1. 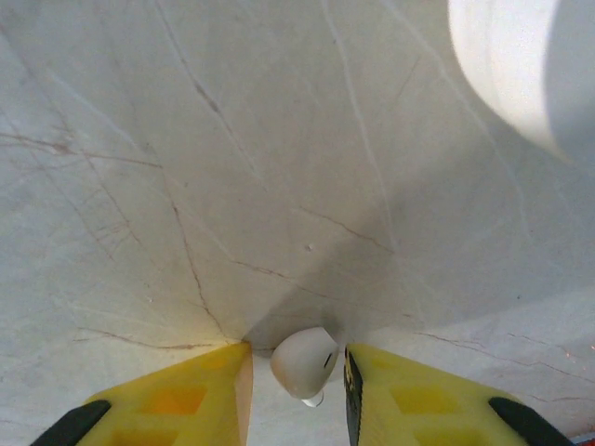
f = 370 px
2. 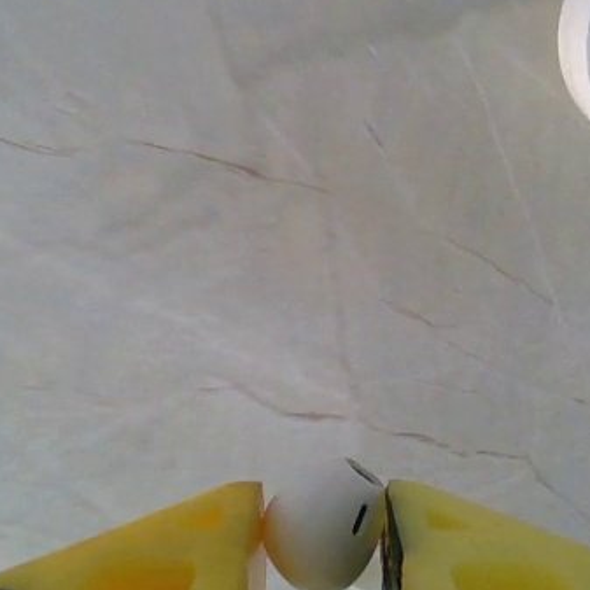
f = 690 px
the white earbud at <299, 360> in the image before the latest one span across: 1.4 centimeters
